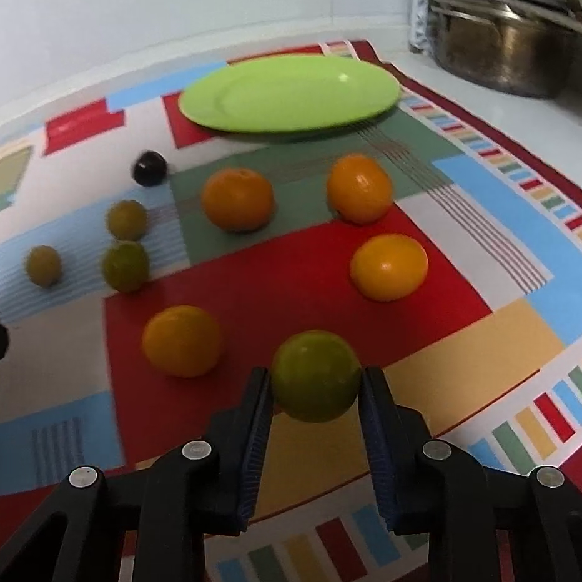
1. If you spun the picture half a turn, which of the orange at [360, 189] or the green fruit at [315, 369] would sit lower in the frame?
the orange
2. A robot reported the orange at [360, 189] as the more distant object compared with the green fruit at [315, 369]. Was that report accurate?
yes
